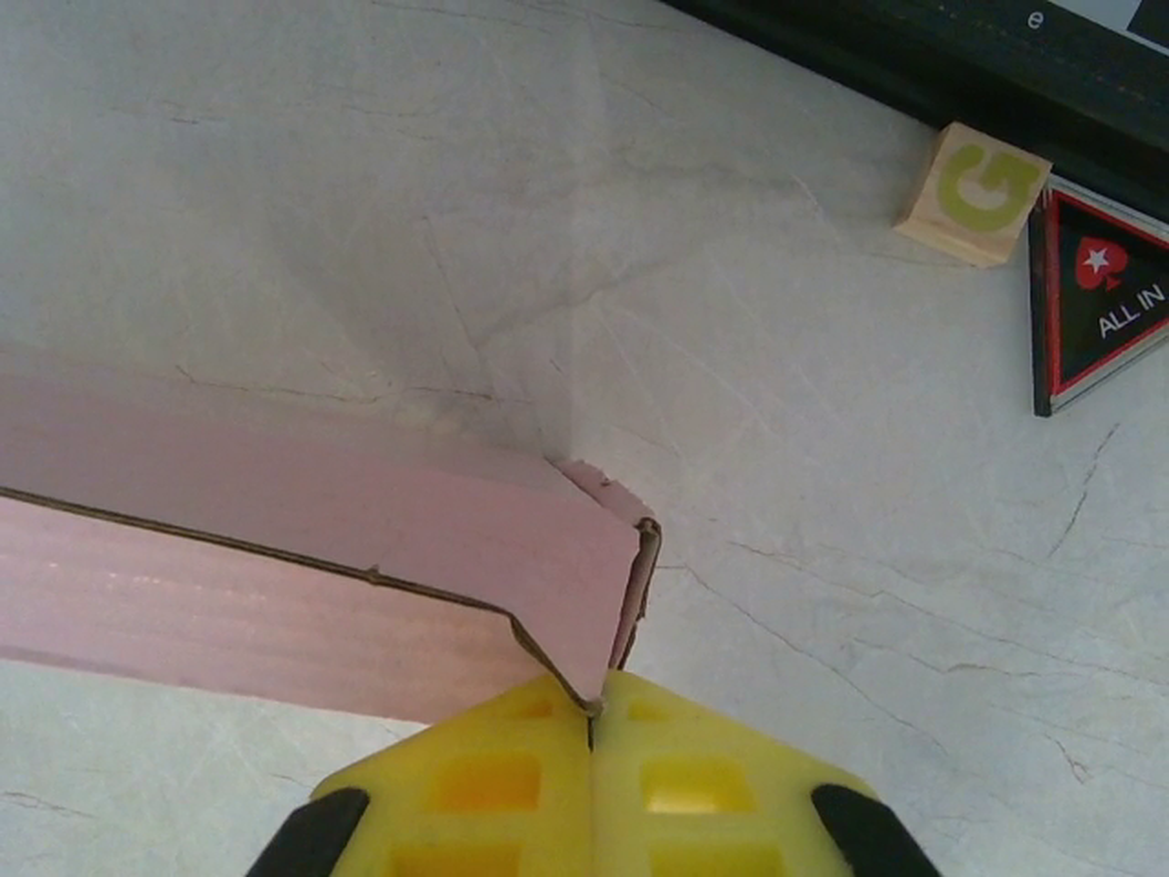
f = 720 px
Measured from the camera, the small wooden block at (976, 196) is twenty centimetres away.
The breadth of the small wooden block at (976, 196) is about three centimetres.
